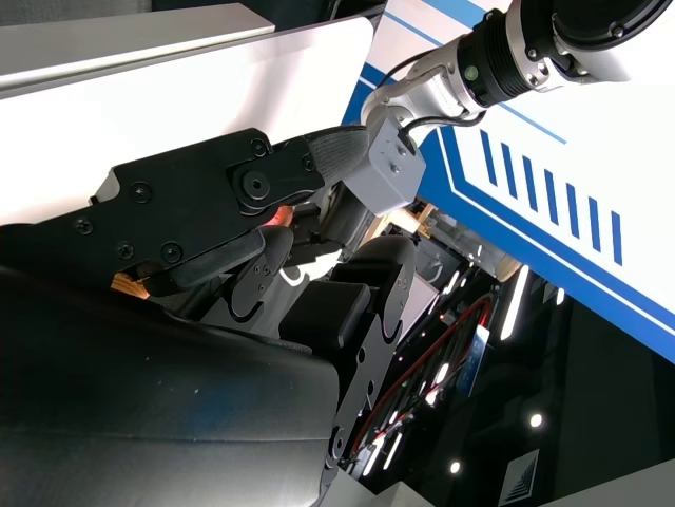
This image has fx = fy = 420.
Which object lies further away from the lens, point (430, 481) or point (93, 130)? point (430, 481)
Point (383, 44): more than 30in from the lens or not? True or false? true
What's the depth to point (45, 101)? about 8.5in
Point (447, 195) is further than point (440, 98) by how much? about 33.6in
Find the distance between point (475, 428) and the camera. about 135.2in
